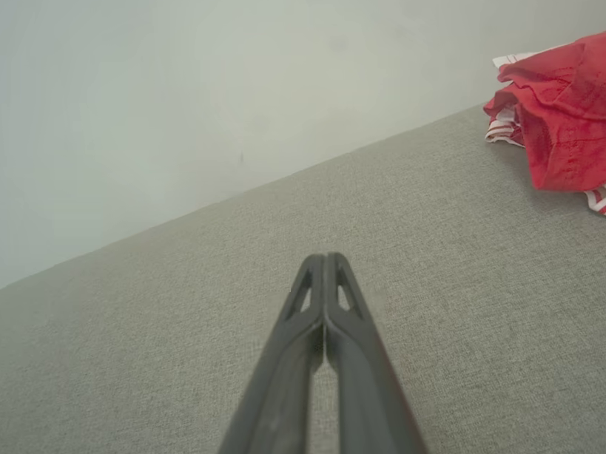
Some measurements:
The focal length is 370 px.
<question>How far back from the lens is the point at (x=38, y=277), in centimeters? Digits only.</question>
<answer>49.5</answer>
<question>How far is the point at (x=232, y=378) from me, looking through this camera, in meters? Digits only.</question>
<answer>0.214</answer>
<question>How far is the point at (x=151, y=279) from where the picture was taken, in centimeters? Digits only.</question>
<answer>34.1</answer>
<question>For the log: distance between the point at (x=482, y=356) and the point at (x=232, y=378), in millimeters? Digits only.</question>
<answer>137</answer>
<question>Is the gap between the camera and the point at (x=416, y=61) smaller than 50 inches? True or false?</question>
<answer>true</answer>
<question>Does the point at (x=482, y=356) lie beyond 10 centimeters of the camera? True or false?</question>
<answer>true</answer>
